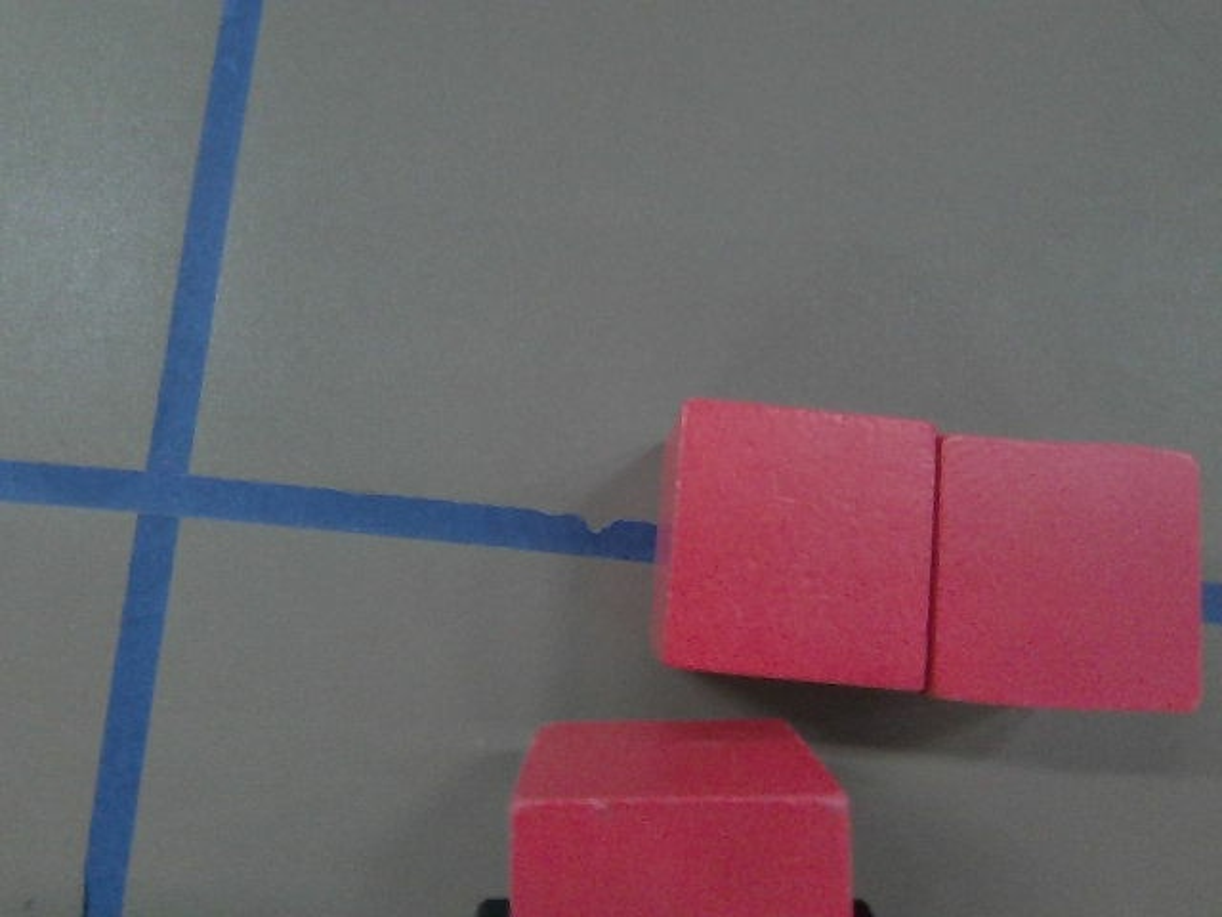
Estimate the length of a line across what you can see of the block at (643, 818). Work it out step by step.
Real size ≈ 5.1 cm
Edges: (512, 818), (848, 818)
Apparent size = 848 − 512 = 336 px
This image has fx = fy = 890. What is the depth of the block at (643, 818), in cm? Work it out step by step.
Depth = focal length × real size / apparent size = 890 × 5.1 / 336 = 13.5 cm
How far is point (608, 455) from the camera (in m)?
0.216
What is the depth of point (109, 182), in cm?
22.0
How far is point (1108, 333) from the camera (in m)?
0.223
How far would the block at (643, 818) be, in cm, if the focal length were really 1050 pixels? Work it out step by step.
Depth = focal length × real size / apparent size = 1050 × 5.1 / 336 = 15.9 cm
